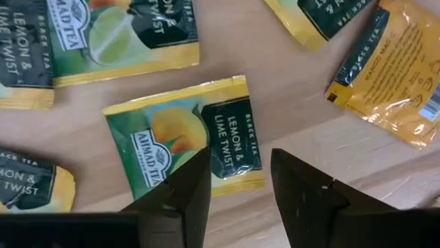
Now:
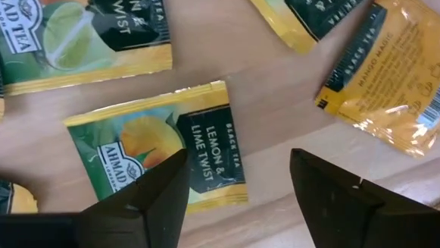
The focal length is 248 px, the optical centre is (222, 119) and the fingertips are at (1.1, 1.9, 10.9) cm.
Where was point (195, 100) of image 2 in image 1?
[217, 92]
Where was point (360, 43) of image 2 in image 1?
[366, 42]
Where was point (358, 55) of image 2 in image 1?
[364, 53]
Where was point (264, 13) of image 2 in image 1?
[280, 15]
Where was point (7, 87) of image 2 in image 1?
[57, 80]
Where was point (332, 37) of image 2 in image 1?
[340, 37]
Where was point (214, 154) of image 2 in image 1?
[234, 142]
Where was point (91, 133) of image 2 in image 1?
[125, 121]
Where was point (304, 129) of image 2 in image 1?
[316, 120]
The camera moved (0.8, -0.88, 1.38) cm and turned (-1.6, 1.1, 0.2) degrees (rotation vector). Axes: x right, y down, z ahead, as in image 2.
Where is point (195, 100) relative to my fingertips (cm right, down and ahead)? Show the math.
In image 1: (217, 92)
Lens distortion: small
Without the rotation = (217, 92) rotated by (1.6, -1.1, -0.2) degrees = (212, 85)
Shift in x = 212 - 195 = 17 px
Pixels from centre = 212 - 222 = -10 px
Depth = (focal length · move right - pixels from centre · move ahead) / shift = (248 · 0.8 - (-10) · 1.38) / 17 = (198.4 - (-13.8)) / 17 = 212.2 / 17 = 12.5 cm
Right of the camera = (x - centre x) · depth / focal length = (195 - 222) · 12.5 / 248 = -1.4 cm
Down from the camera = (y - centre y) · depth / focal length = (100 - 119) · 12.5 / 248 = -1.0 cm
From the fingertips = (right, down, depth) - fingertips = (-1.4, -1.0, 12.5) - (1.1, 1.9, 10.9) = (-2.5, -2.9, 1.6) cm
Would the fingertips close on that exact spot? no
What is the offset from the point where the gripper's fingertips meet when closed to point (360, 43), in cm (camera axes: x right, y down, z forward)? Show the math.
In image 1: (366, 42)
Lens distortion: small
Without the rotation = (366, 42) rotated by (1.6, -1.1, -0.2) degrees = (361, 35)
Shift in y = 35 - 43 = -8 px, too small to triangulate
Estimated depth ≈ 11.7 cm
Right of the camera = (x - centre x) · depth / focal length = (360 - 222) · 11.7 / 248 = 6.5 cm
Down from the camera = (y - centre y) · depth / focal length = (43 - 119) · 11.7 / 248 = -3.6 cm
From the fingertips = (right, down, depth) - fingertips = (6.5, -3.6, 11.7) - (1.1, 1.9, 10.9) = (5.4, -5.5, 0.8) cm
Would the fingertips close on that exact spot? no
